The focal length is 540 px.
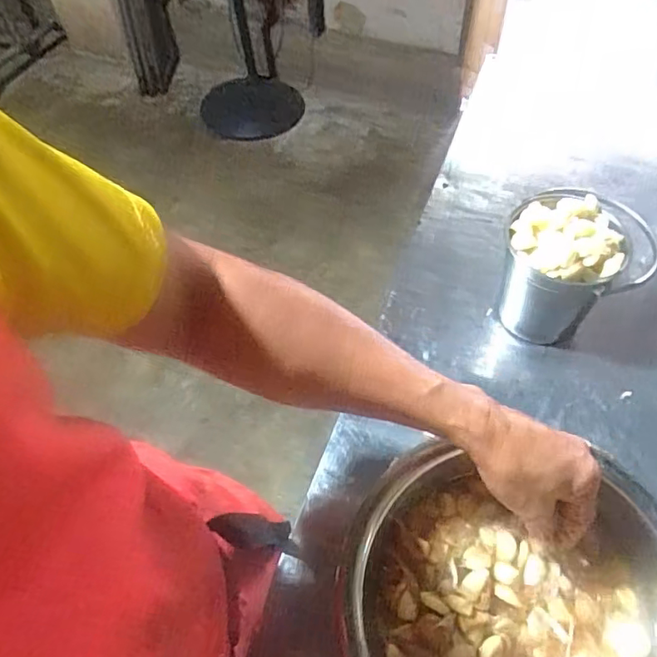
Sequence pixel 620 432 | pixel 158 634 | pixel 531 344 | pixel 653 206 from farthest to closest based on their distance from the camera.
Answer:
pixel 653 206 > pixel 531 344 > pixel 620 432 > pixel 158 634

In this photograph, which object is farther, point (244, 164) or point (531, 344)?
point (244, 164)

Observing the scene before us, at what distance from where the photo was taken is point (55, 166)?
28.2 centimetres

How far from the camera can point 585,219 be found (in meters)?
0.561

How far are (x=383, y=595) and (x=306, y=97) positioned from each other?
1997 millimetres

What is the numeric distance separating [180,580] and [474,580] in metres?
0.268

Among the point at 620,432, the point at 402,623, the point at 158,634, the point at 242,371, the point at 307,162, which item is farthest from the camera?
the point at 307,162

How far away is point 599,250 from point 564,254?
3.5cm

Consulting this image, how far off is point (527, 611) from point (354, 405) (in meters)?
0.246

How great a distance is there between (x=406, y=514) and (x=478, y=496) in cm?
7.2

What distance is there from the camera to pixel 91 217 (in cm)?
29.1

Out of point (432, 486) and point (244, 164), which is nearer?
point (432, 486)

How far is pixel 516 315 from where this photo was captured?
0.636m

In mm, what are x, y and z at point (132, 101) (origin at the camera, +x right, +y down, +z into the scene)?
(-726, -865, 2210)

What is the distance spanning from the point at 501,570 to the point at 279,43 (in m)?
2.012

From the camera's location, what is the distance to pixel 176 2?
2034mm

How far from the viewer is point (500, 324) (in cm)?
66.4

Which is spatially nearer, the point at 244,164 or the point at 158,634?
the point at 158,634

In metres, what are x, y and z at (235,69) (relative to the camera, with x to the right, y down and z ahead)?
(-0.325, -0.968, 2.129)

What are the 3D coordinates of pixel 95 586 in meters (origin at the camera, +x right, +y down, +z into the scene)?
(-0.098, 0.113, 0.242)

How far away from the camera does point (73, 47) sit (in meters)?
2.204

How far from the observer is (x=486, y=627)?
43.0 cm

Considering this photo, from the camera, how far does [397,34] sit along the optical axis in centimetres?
182.8
